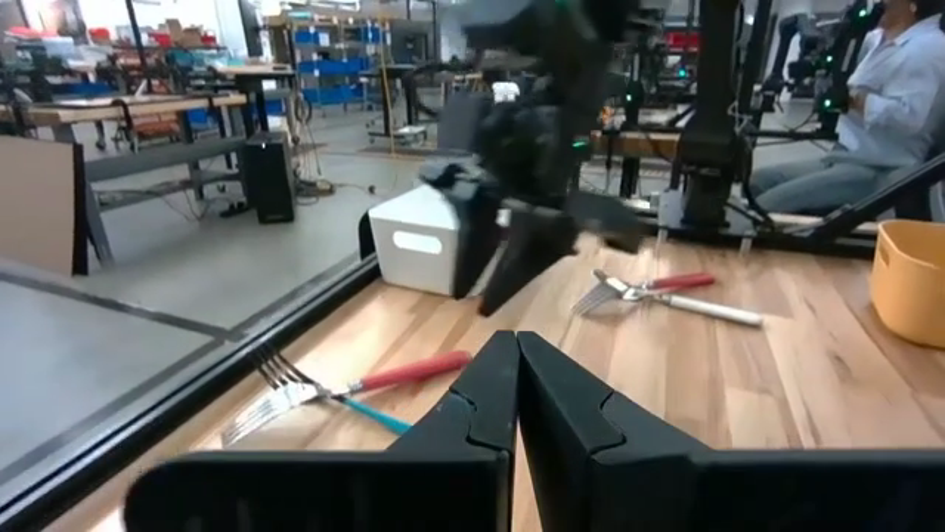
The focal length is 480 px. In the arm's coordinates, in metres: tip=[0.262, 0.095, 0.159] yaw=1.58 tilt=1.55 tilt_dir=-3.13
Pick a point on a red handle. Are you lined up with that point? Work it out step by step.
Red handle: at (415, 371)
Where the gripper would land if lowered vertically: below the image
Offset right in the image: about -0.060 m
Offset up in the image: about 0.236 m
Image right, in the arm's axes = (cos(yaw), sin(yaw)) = (cos(1.58), sin(1.58)) = (-0.009, 1.000)
Image up, in the arm's axes = (-sin(yaw), cos(yaw)) = (-1.000, -0.009)
Move = offset right * image right + offset up * image up = -0.060 * (-0.009, 1.000) + 0.236 * (-1.000, -0.009) = (-0.235, -0.062) m
Target = tip + move = (0.262, 0.095) + (-0.235, -0.062) = (0.027, 0.033) m
Length of the move = sqrt((-0.235)^2 + (-0.062)^2) = 0.243 m
Lined up (within 0.02 m)? 0.243 >= 0.02, so no
